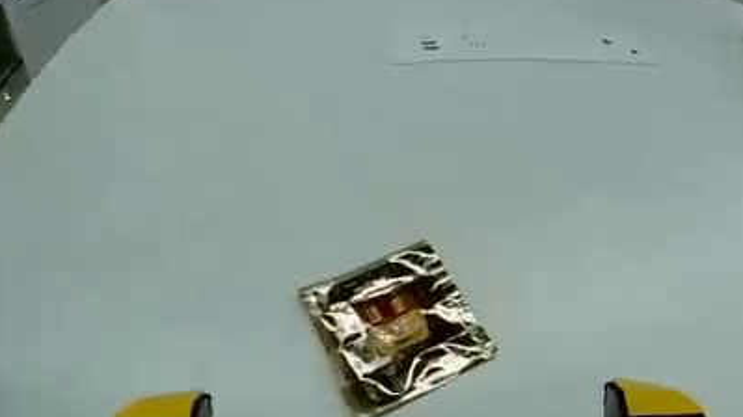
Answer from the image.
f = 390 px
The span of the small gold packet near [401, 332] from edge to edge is 2.4 in.
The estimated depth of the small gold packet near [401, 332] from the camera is 6.2 in.
